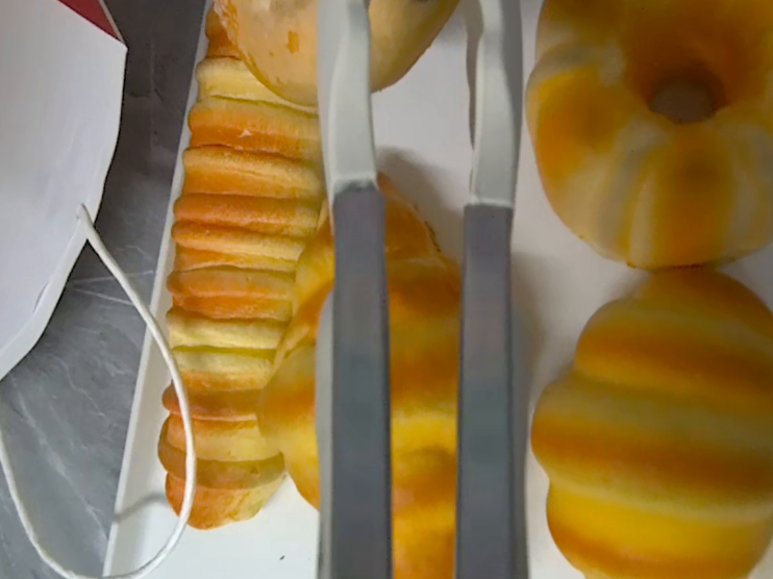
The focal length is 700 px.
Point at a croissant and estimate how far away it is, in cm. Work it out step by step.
Location: (666, 443)
Opposite edges: (586, 577), (763, 302)
Size in the image = sqrt((763 - 586)^2 + (577 - 302)^2) = 327 px
Real size ≈ 8.2 cm
Distance = focal length * real size / size in the image = 700 * 8.2 / 327 = 17.6 cm
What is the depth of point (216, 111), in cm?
22.7
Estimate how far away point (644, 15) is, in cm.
17.8
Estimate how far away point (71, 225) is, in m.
0.260
